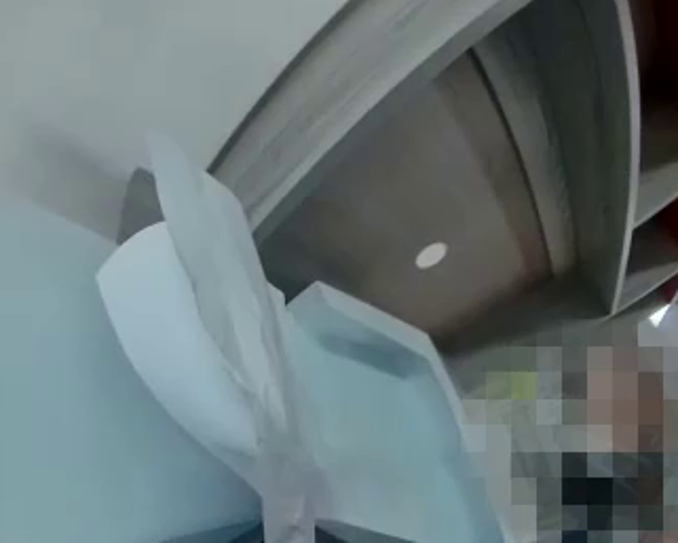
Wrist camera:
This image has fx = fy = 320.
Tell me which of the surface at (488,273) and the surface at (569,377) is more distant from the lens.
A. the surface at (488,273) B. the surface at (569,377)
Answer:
B.
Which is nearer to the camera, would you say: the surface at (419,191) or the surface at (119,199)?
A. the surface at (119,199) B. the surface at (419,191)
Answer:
A.
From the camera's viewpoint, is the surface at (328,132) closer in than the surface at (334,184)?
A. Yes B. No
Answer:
A.
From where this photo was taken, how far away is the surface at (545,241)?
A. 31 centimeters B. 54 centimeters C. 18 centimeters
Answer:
B.
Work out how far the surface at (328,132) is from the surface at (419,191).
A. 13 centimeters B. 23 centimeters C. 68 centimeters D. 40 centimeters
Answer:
B.
